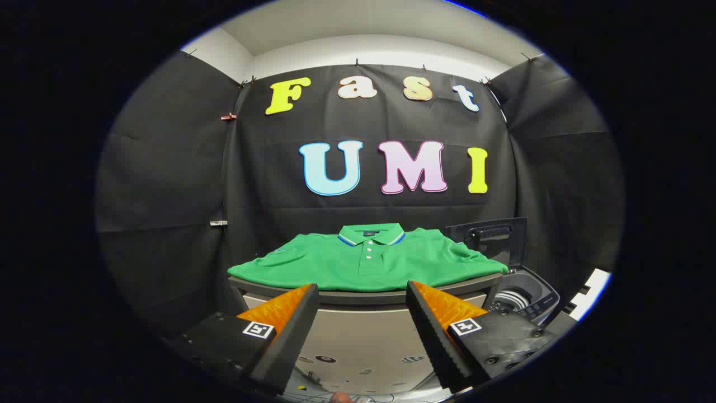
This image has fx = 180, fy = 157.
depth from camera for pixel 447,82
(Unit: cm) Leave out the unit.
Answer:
83.4
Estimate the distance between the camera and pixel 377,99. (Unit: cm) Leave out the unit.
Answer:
85.2
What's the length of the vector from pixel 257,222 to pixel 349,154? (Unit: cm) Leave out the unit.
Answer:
65.3
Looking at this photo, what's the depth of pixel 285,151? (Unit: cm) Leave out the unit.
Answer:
86.6
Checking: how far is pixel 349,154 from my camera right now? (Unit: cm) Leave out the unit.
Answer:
87.7
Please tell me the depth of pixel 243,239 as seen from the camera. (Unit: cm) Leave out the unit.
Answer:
88.6
